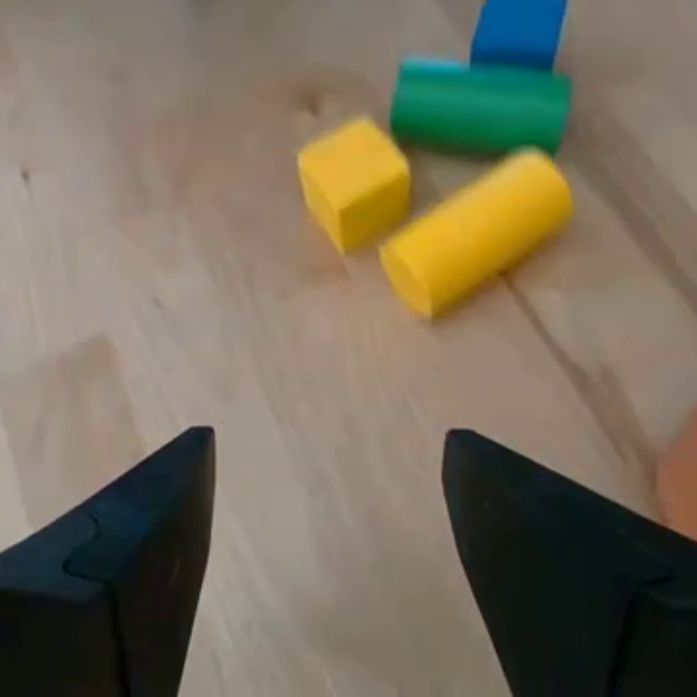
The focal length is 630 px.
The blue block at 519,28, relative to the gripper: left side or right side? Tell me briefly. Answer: Right, as far as I can tell.
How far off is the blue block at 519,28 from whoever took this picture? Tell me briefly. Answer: Its depth is about 8.8 inches.
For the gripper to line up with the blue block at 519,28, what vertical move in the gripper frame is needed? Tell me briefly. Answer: Around 3.5 inches up, I think.
